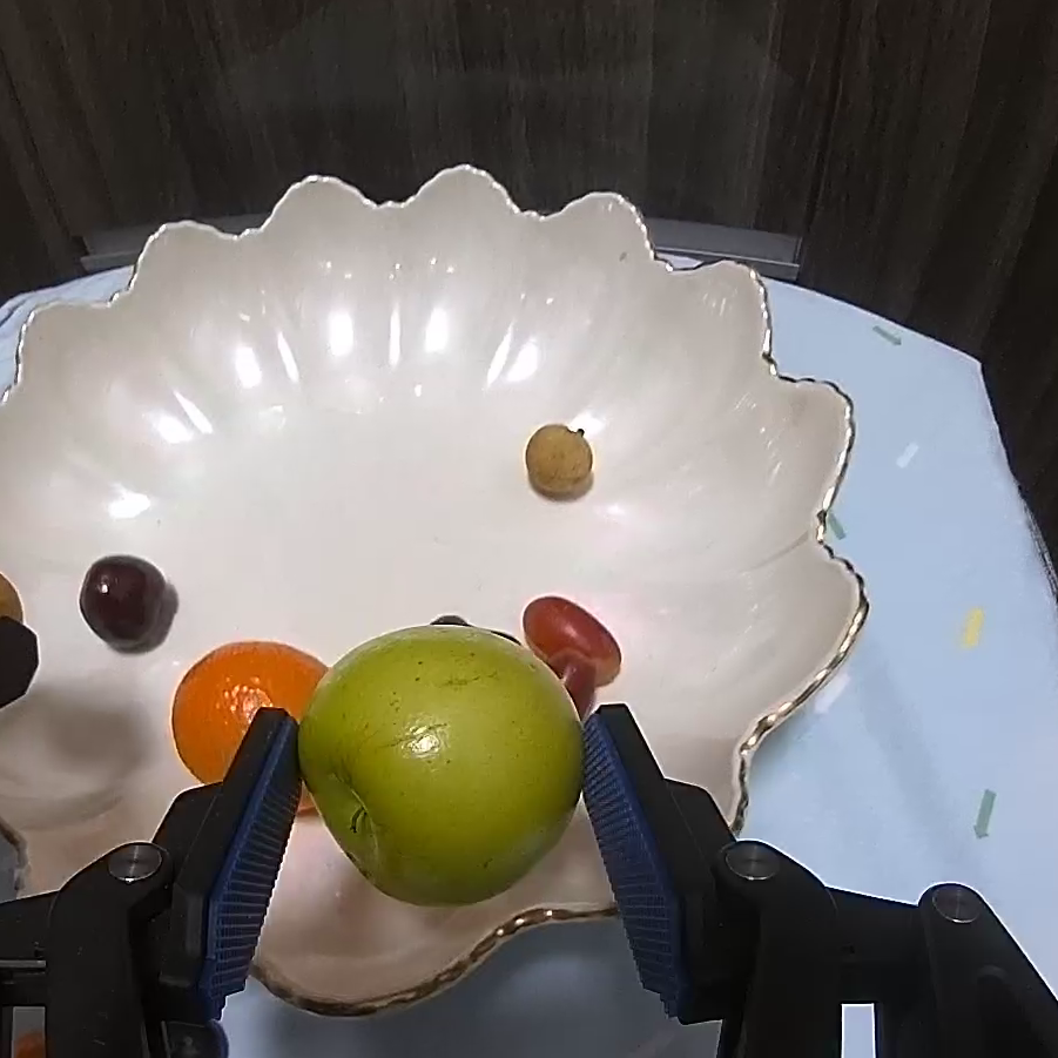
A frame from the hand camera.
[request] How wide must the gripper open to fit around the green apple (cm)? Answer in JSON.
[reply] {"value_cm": 4.3}
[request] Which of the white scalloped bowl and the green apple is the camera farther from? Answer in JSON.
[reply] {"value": "white scalloped bowl"}
